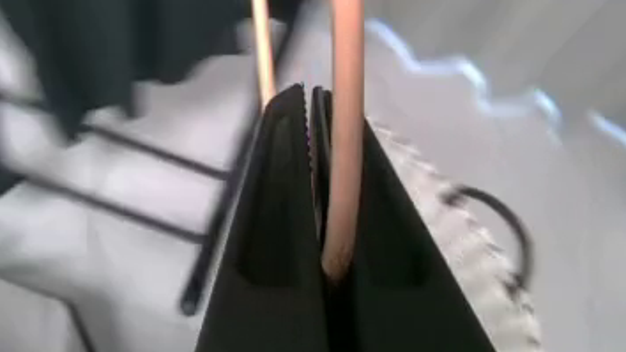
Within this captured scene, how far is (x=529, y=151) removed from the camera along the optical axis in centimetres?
146.0

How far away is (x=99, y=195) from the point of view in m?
1.092

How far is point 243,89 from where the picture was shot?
1281 millimetres

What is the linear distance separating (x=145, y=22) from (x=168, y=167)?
52.9cm

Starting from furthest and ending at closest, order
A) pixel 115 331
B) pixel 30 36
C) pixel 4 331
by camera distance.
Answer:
pixel 115 331
pixel 4 331
pixel 30 36

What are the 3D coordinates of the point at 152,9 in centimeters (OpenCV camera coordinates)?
(-19.4, -20.0, 65.4)

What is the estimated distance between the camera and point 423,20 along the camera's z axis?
4.382ft

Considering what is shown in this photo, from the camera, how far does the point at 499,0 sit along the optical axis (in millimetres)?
1228

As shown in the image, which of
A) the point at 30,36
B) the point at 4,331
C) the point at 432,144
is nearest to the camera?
the point at 30,36

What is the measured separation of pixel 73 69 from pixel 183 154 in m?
0.510

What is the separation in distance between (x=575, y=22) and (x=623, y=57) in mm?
151

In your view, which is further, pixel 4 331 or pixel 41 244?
pixel 41 244

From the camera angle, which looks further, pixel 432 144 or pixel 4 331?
pixel 432 144

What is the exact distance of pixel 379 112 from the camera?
4.512 feet

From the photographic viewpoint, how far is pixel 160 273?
1074mm

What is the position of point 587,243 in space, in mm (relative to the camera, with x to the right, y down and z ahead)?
(635, 153, 1398)

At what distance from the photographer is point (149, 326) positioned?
3.395 feet

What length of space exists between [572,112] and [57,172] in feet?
3.992

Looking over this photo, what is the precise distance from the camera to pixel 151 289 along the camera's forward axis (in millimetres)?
1059

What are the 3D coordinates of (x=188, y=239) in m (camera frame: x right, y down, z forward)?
(-0.248, 0.123, 1.110)

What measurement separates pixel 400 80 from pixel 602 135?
0.564 metres

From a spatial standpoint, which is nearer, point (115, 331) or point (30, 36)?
point (30, 36)

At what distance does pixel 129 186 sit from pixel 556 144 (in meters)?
1.053
